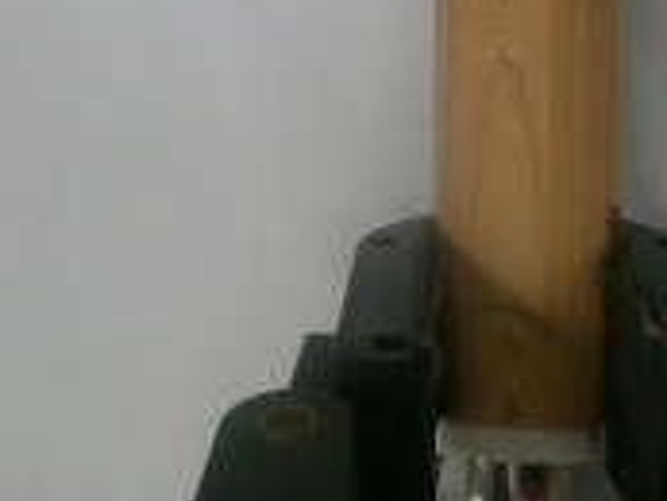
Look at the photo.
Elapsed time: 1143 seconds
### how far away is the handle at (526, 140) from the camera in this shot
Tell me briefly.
It's about 87 mm away.

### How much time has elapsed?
1143 seconds

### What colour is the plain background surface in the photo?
The background surface is light grey.

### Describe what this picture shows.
A dark gripper has its jaws on either side of a cylindrical piece of light brown wood, which has a pale band and shiny metal at its lower end, against a plain light grey surface.

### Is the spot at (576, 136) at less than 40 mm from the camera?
No

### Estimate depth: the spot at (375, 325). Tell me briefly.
Around 78 mm.

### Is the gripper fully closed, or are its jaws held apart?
The gripper's jaws are held apart, with an object between them.

